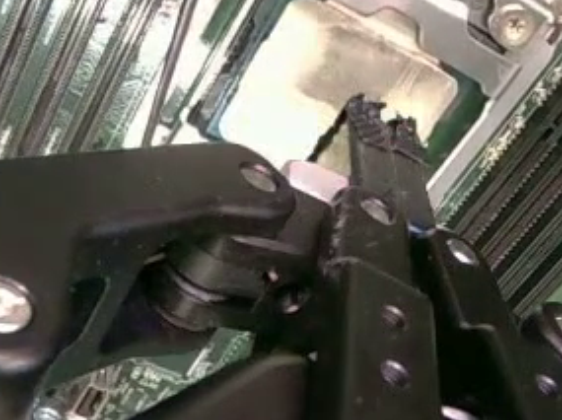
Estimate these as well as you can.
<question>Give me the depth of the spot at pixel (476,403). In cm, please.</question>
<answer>It's about 9.5cm away.</answer>
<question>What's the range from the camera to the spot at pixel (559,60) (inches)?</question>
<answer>The depth is 6.9in.</answer>
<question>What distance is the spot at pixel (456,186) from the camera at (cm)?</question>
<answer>The camera is 19.0cm from the spot at pixel (456,186).</answer>
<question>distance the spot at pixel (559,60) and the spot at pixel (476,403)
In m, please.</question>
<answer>It comes to 0.106m.</answer>
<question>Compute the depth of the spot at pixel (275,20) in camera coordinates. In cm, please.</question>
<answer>Estimated at 16.4cm.</answer>
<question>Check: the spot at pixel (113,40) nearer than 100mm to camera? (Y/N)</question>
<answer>N.</answer>
